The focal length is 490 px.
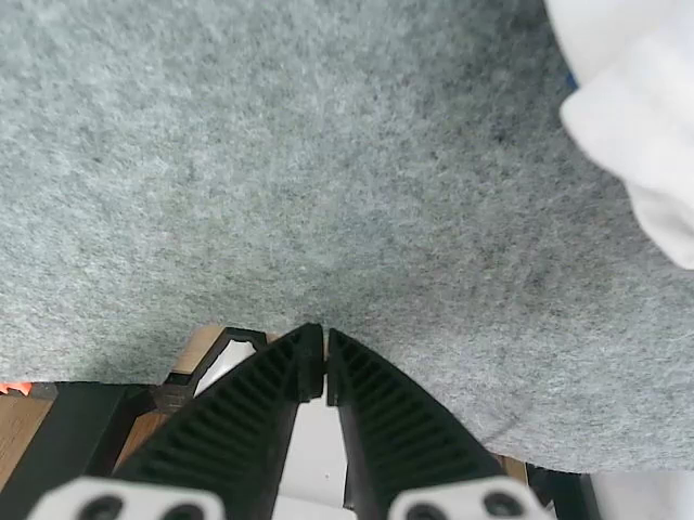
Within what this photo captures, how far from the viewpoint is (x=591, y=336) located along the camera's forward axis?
200 mm

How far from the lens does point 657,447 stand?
0.837 feet

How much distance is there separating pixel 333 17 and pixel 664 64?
0.08 m

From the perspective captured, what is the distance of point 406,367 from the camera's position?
23.1 cm

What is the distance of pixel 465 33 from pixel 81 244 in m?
0.16

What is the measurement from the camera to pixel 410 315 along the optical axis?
8.05 inches

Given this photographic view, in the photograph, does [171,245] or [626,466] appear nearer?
[171,245]

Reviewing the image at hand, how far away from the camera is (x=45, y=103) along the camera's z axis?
0.15 meters

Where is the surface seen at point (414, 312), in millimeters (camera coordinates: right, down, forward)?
(23, 22, 202)

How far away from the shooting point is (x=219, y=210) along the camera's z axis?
0.575ft

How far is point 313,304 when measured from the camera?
0.673 ft

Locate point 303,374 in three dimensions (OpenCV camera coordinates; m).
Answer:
(-0.013, 0.028, 0.119)

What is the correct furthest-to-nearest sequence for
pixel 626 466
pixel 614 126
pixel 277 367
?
pixel 626 466 → pixel 277 367 → pixel 614 126

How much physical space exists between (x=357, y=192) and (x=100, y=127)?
0.276 feet

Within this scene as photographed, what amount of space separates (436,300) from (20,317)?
19.7cm

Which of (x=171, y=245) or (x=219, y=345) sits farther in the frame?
(x=219, y=345)

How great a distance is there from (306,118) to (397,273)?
2.76 inches

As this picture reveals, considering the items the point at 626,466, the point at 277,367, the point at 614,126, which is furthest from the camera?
the point at 626,466

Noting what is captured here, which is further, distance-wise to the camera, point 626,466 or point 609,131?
point 626,466

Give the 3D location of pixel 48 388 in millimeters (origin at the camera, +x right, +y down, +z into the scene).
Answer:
(-176, 73, 279)

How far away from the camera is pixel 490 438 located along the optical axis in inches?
10.52

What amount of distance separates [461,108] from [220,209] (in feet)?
0.29

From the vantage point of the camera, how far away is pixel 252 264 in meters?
0.19
